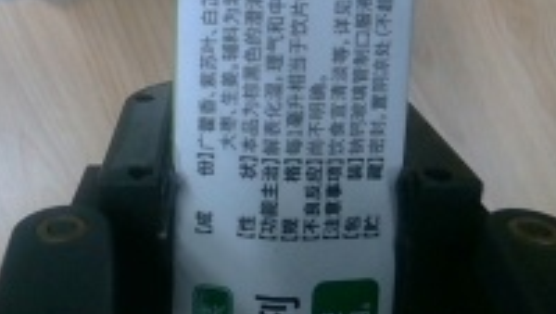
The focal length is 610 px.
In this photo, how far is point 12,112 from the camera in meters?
0.30

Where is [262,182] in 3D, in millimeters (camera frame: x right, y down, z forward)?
(-2, 3, 81)

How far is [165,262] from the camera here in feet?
0.27

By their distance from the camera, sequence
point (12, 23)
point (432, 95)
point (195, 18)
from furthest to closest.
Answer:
1. point (432, 95)
2. point (12, 23)
3. point (195, 18)

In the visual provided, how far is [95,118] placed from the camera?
31.3cm

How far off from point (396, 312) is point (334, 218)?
17 millimetres

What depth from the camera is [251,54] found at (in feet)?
0.26

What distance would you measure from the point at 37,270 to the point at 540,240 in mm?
60

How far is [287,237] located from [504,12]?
0.31 m

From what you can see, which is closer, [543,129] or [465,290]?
[465,290]

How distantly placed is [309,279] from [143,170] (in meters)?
0.03

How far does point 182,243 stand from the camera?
0.270 feet

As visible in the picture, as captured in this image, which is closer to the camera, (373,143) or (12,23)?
(373,143)

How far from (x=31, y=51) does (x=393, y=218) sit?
0.27 m

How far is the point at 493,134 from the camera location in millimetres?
359

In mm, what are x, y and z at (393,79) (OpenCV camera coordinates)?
(15, -11, 82)

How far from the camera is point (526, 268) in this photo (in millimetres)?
73

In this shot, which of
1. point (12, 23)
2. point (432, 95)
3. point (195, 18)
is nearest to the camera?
point (195, 18)

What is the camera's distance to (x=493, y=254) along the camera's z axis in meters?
0.08

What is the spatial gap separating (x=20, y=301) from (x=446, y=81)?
1.042 ft

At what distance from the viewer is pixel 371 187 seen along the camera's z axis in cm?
8.4

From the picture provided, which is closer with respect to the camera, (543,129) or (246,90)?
(246,90)

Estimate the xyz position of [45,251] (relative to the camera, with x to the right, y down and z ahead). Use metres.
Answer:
(-0.027, 0.011, 0.069)
